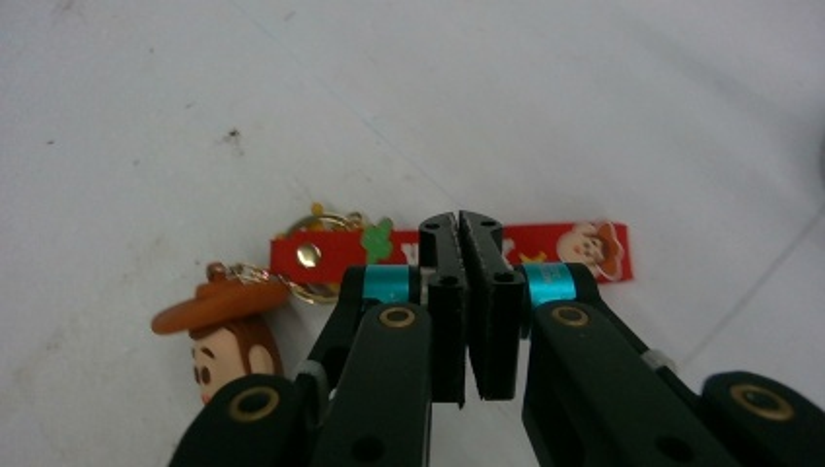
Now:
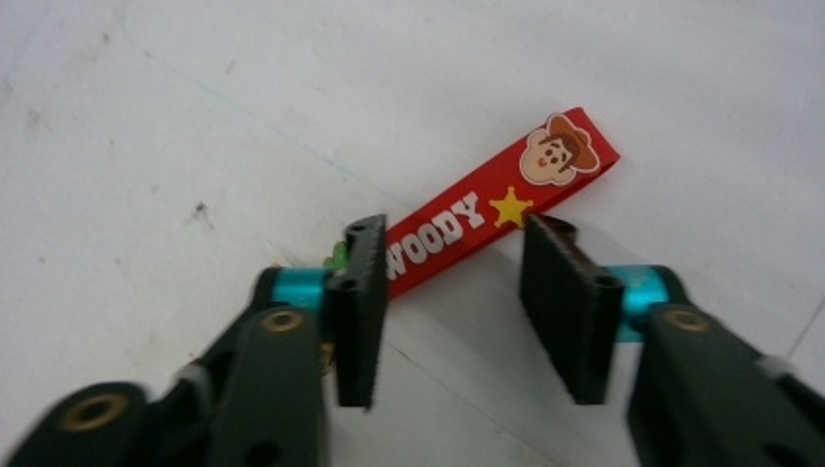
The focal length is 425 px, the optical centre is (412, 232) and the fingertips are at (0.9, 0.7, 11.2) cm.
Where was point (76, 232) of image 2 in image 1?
[95, 125]
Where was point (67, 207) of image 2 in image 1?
[89, 98]
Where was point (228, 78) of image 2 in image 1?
[285, 25]
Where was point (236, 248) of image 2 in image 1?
[262, 177]
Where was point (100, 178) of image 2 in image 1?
[132, 80]
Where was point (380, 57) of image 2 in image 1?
[432, 48]
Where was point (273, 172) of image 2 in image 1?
[312, 119]
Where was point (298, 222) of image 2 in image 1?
[327, 169]
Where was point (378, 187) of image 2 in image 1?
[408, 157]
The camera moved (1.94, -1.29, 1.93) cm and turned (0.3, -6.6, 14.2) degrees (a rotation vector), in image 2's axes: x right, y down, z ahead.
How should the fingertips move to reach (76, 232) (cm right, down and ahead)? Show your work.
Match in image 1: (95, 125)
Lens distortion: small
With the camera's turn undone = (95, 125) rotated by (-0.3, 6.6, -14.2) degrees = (151, 204)
Parallax in x = 151 - 76 = 75 px
Pixels from centre = 151 - 412 = -261 px
Depth = (focal length × move right - pixels from centre × move ahead) / parallax = (425 × 1.94 - (-261) × 1.93) / 75 = (824.5 - (-503.73)) / 75 = 1328.23 / 75 = 17.7 cm
Right of the camera = (x - centre x) × depth / focal length = (76 - 412) × 17.7 / 425 = -14.0 cm
Down from the camera = (y - centre y) × depth / focal length = (232 - 232) × 17.7 / 425 = 0.0 cm
Offset = (right, down, depth) - fingertips = (-14.0, 0.0, 17.7) - (0.9, 0.7, 11.2) = (-14.9, -0.7, 6.5) cm
Between the fingers? no
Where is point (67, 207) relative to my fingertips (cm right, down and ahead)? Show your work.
Match in image 1: (89, 98)
Lens distortion: small
With the camera's turn undone = (89, 98) rotated by (-0.3, 6.6, -14.2) degrees = (140, 182)
Parallax in x = 140 - 67 = 73 px
Pixels from centre = 140 - 412 = -272 px
Depth = (focal length × move right - pixels from centre × move ahead) / parallax = (425 × 1.94 - (-272) × 1.93) / 73 = (824.5 - (-524.96)) / 73 = 1349.46 / 73 = 18.5 cm
Right of the camera ≈ -15.2 cm
Down from the camera ≈ -1.1 cm
Offset = (right, down, depth) - fingertips = (-15.2, -1.1, 18.5) - (0.9, 0.7, 11.2) = (-16.1, -1.8, 7.3) cm
Between the fingers? no
